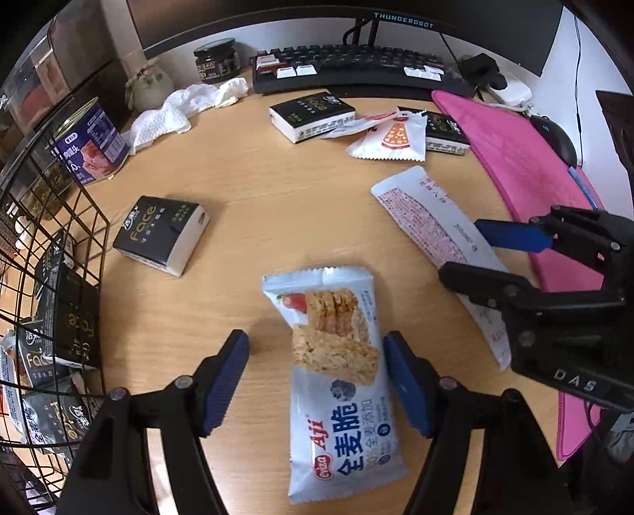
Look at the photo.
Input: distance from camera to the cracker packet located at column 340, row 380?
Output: It's roughly 9.1cm from the lens.
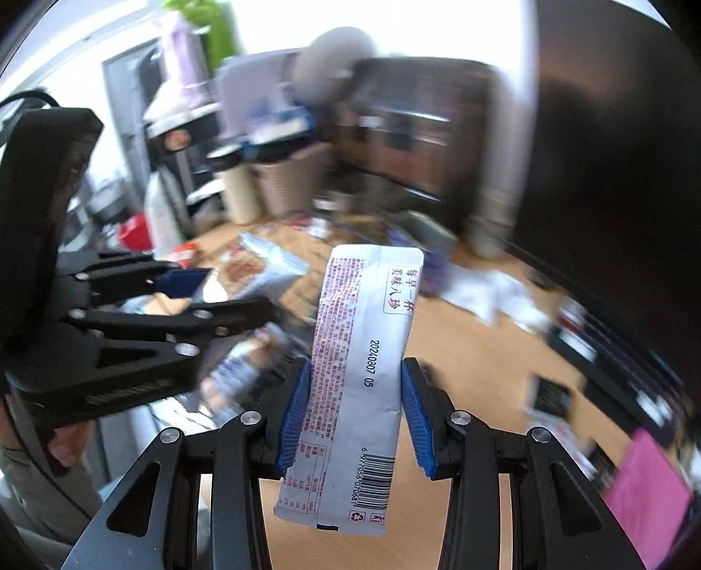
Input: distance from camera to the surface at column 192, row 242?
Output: It's roughly 57.4cm from the lens.
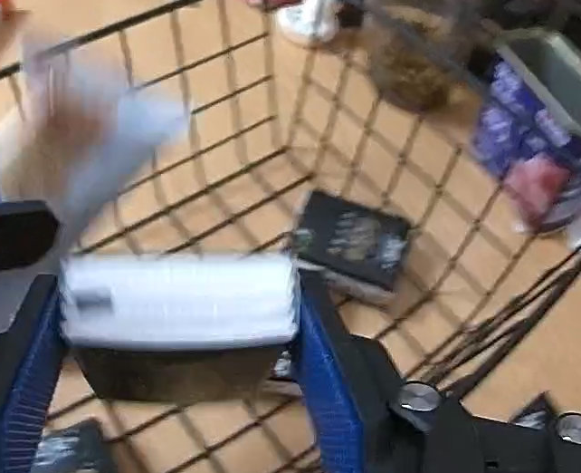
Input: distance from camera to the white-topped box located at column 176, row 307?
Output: It's roughly 10.9cm from the lens.
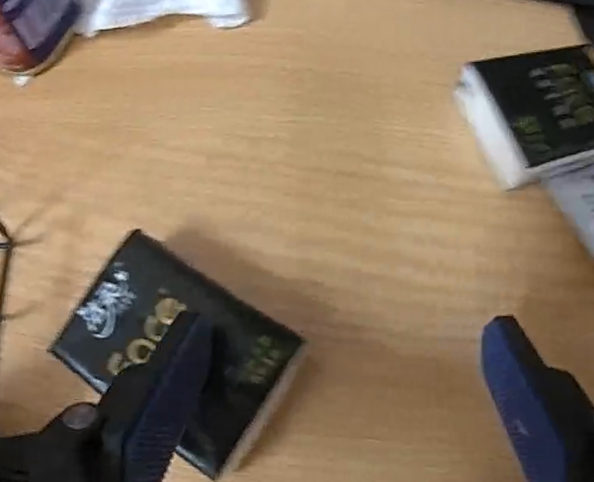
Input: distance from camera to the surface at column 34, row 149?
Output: It's roughly 17.6cm from the lens.
